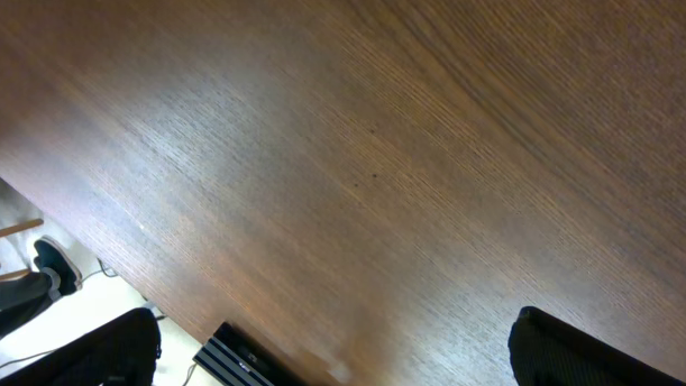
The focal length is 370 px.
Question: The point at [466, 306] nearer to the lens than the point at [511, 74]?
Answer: no

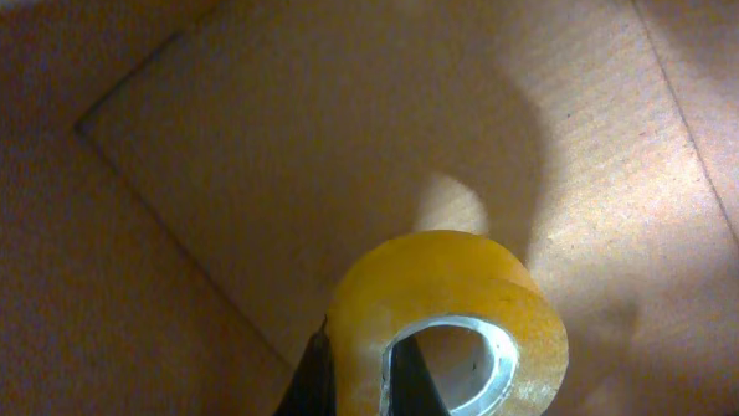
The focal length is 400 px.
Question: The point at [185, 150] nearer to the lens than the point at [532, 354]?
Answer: no

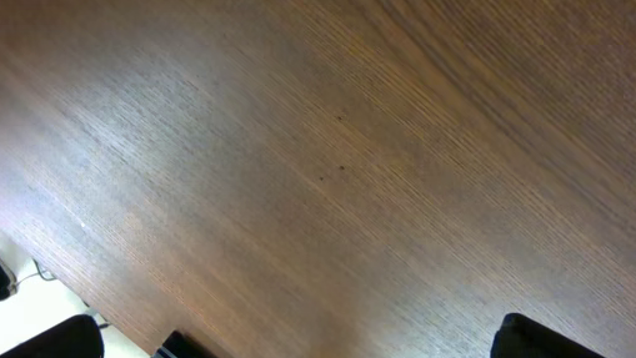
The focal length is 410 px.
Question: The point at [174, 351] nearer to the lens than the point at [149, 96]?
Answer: no

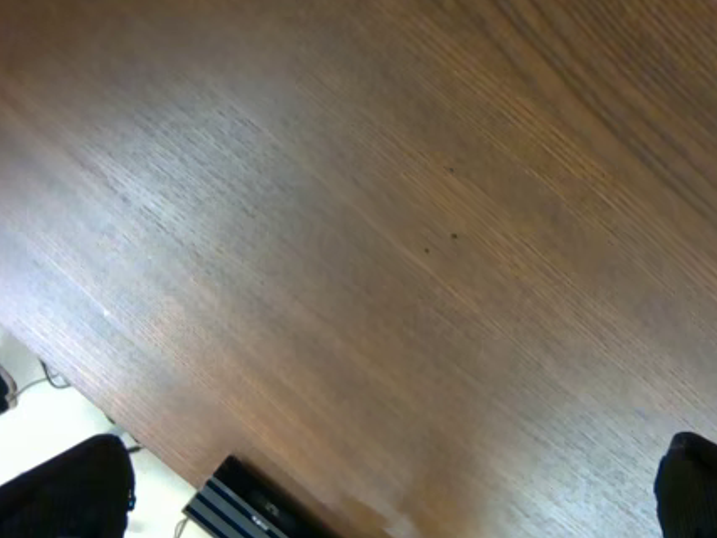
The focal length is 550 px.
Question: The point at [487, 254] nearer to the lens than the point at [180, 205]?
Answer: yes

